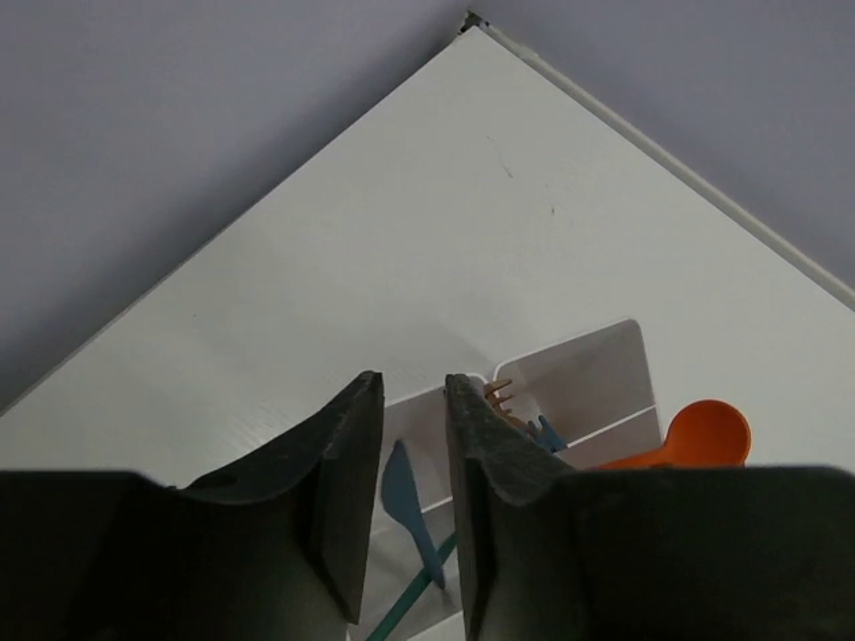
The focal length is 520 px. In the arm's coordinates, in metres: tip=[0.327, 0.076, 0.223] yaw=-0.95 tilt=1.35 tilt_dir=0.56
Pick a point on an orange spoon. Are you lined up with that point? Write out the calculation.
Orange spoon: at (708, 433)
Spot straight below the gripper: (339, 492)
Gap right in the image ≈ 0.173 m
Gap up in the image ≈ 0.015 m
Image right, in the arm's axes = (cos(yaw), sin(yaw)) = (cos(-0.95), sin(-0.95)) = (0.582, -0.813)
Image up, in the arm's axes = (-sin(yaw), cos(yaw)) = (0.813, 0.582)
Move = gap right * image right + gap up * image up = 0.173 * (0.582, -0.813) + 0.015 * (0.813, 0.582) = (0.113, -0.132) m
Target = tip + move = (0.327, 0.076) + (0.113, -0.132) = (0.440, -0.056) m
Length of the move = sqrt(0.113^2 + (-0.132)^2) = 0.174 m
Lined up (within 0.02 m)? 0.174 >= 0.02, so no
